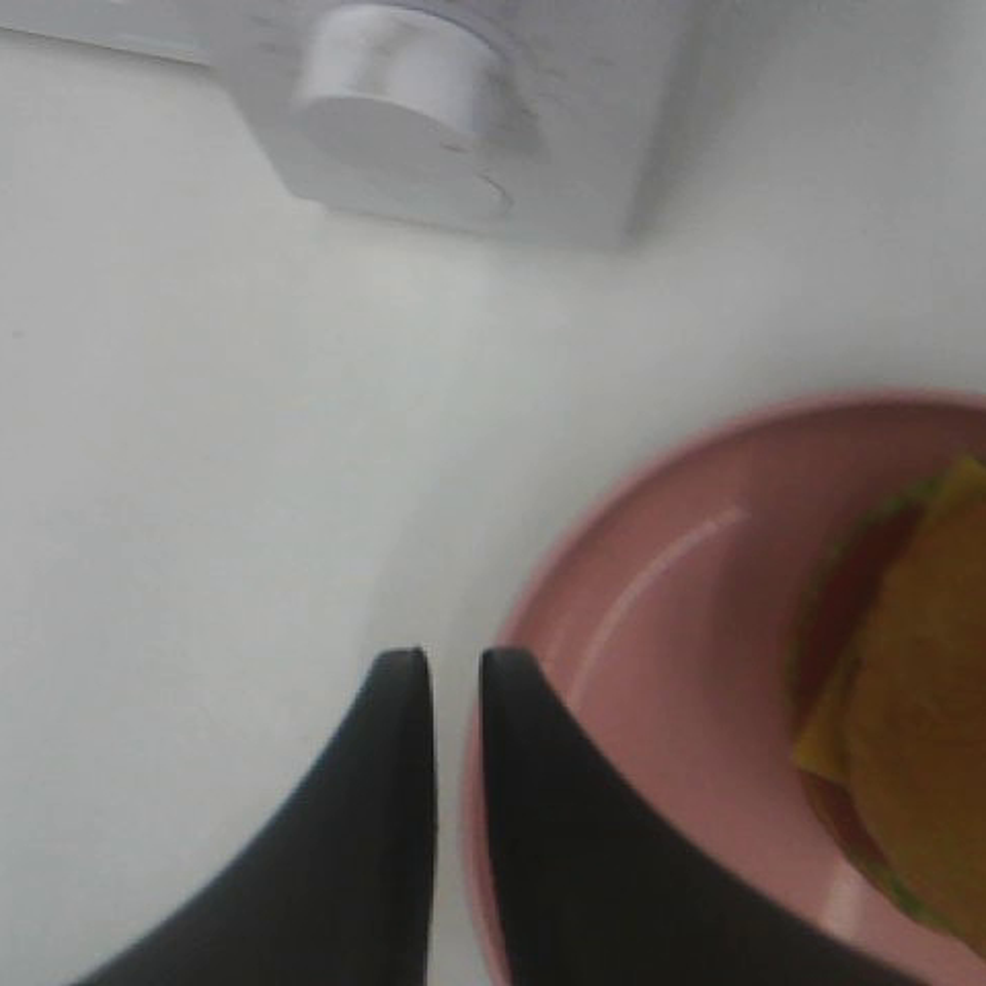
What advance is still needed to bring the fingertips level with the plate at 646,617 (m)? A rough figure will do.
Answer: The plate at 646,617 is 0.14 metres ahead.
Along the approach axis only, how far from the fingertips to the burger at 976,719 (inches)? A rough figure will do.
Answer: About 2 inches, forward only.
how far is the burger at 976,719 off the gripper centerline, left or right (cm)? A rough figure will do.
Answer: 10 centimetres right.
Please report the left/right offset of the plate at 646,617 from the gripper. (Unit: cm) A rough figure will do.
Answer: 6 centimetres right or so.
